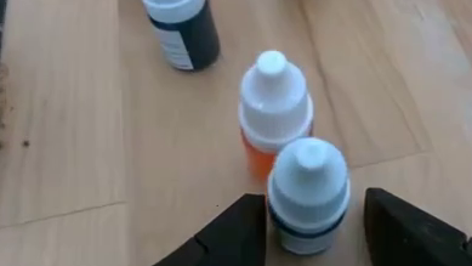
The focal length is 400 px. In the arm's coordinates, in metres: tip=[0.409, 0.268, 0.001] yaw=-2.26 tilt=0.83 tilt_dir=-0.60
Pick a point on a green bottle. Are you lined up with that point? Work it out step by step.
Green bottle: pixel (310, 197)
Spot straight below the gripper: (316, 203)
Error right in the image ≈ -0.001 m
Error up in the image ≈ -0.008 m
Image right, in the arm's axes = (cos(yaw), sin(yaw)) = (cos(-2.26), sin(-2.26)) = (-0.636, -0.772)
Image up, in the arm's axes = (-sin(yaw), cos(yaw)) = (0.772, -0.636)
Move = error right * image right + error up * image up = -0.001 * (-0.636, -0.772) + (-0.008) * (0.772, -0.636) = (-0.006, 0.006) m
New position = tip + move = (0.409, 0.268) + (-0.006, 0.006) = (0.403, 0.274) m
Distance to move = sqrt((-0.006)^2 + 0.006^2) = 0.008 m
Lined up (within 0.02 m)? 0.008 < 0.02, so yes
